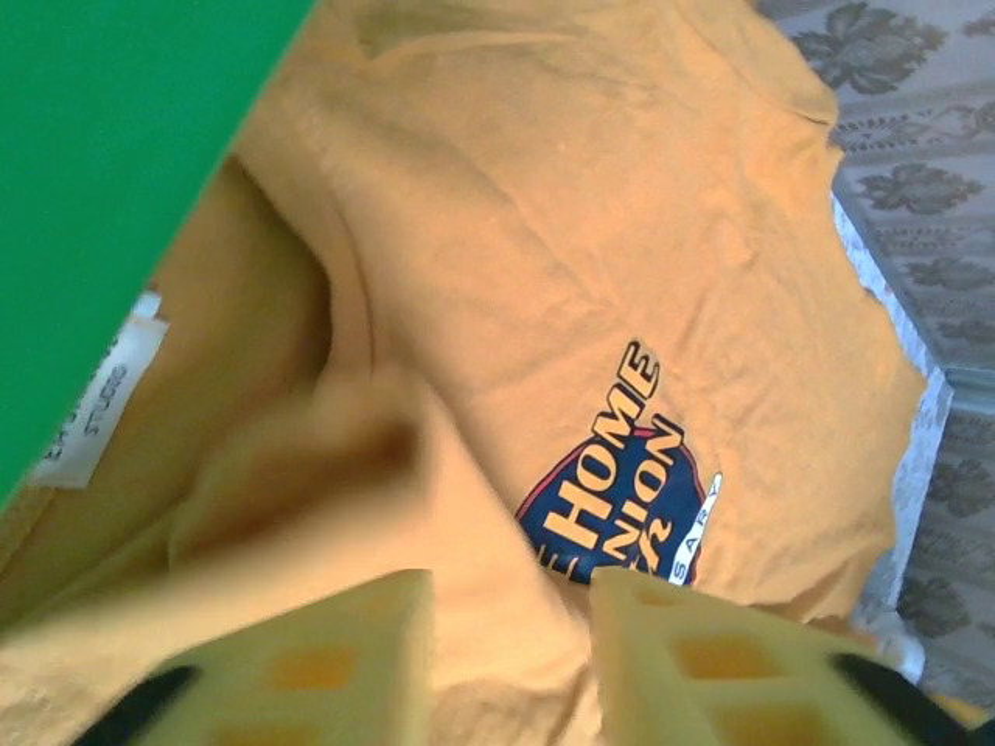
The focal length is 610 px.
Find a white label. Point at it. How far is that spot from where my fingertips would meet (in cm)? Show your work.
Where the fingertips would meet: at (514, 595), depth ≈ 9.4 cm
White label: at (67, 467), depth ≈ 12.8 cm
Ahead = object depth − fingertip depth = 12.8 − 9.4 = 3.4 cm
Right of the fingertips ≈ -9.4 cm
Down from the fingertips ≈ -1.5 cm
Total distance = √(ahead² + right² + down²) = √(3.4² + (-9.4)² + (-1.5)²) = 10.1 cm
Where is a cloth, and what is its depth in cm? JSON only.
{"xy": [551, 209], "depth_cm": 21.1}
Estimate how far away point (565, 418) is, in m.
0.235
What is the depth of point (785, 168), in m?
0.320
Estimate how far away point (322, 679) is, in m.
0.071
